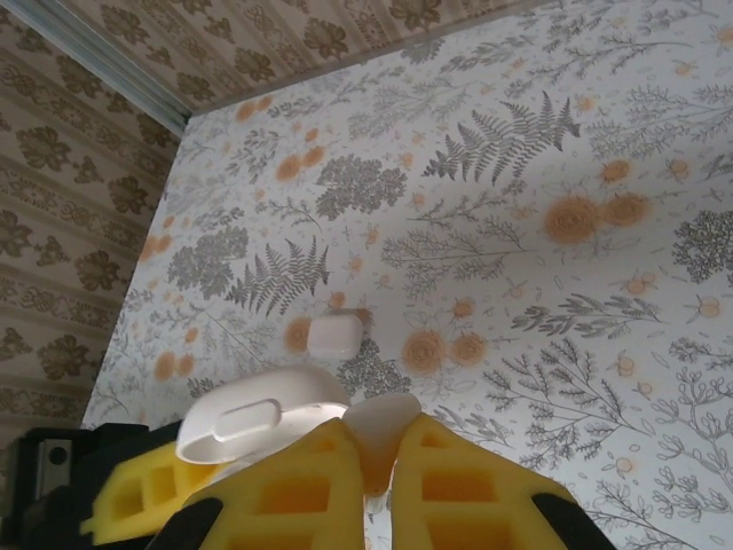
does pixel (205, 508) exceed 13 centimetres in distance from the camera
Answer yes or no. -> no
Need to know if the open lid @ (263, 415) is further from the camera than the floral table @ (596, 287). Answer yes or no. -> no
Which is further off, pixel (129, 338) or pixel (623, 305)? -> pixel (129, 338)
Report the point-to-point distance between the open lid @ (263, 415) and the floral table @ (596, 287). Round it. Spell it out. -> thirty-three centimetres
